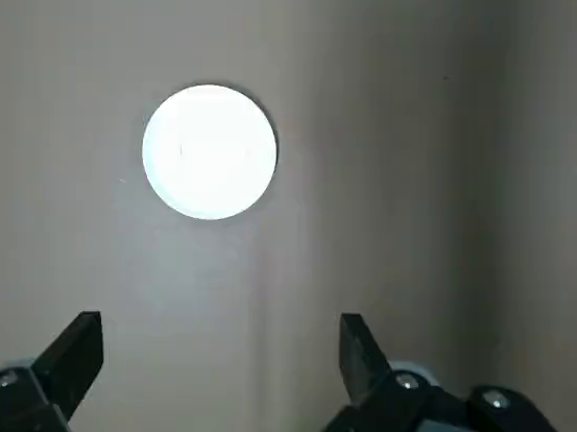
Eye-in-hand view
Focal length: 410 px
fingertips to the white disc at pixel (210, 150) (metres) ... 0.43
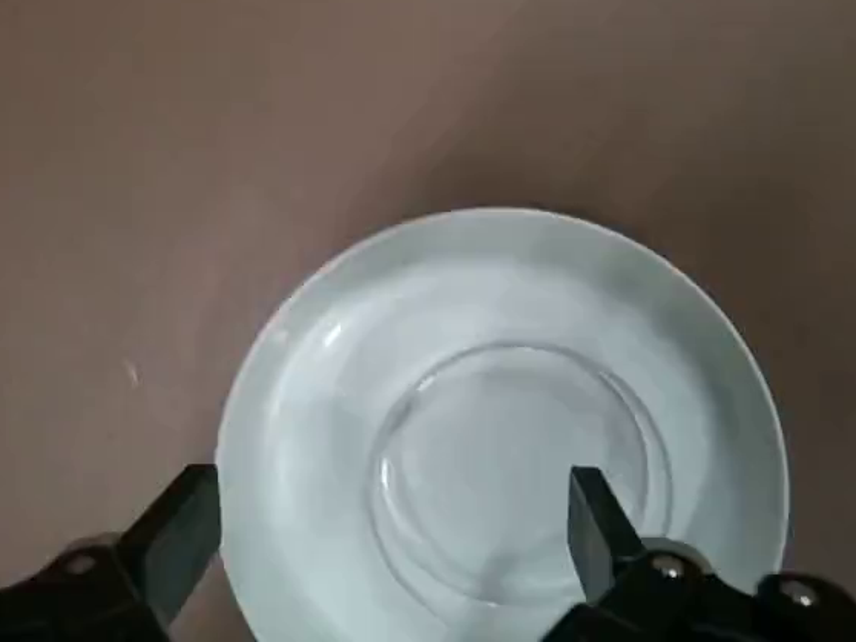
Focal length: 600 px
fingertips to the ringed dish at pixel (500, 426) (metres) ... 0.06
